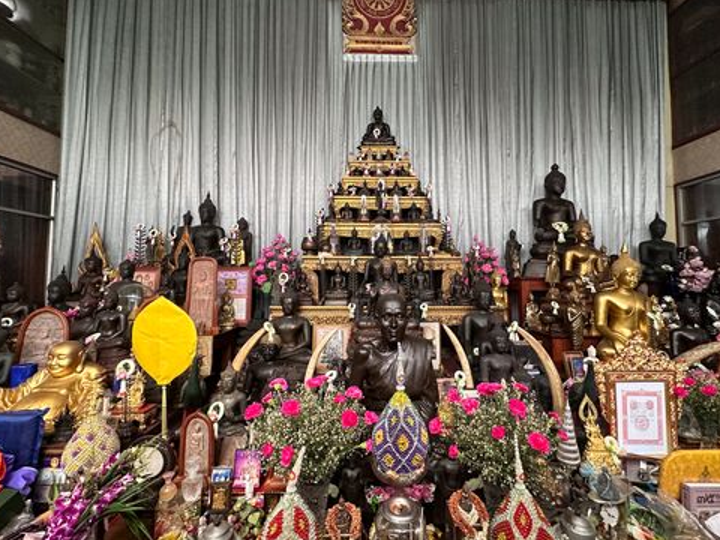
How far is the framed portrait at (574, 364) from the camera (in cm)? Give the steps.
Opposite edges: (573, 350), (573, 378)
Physical span ≈ 27.6 cm
Span in pixels = 378 - 350 = 28 px
Focal length ≈ 370 px
Depth = focal length × physical span / span in pixels = 370 × 27.6 / 28 = 364.7 cm
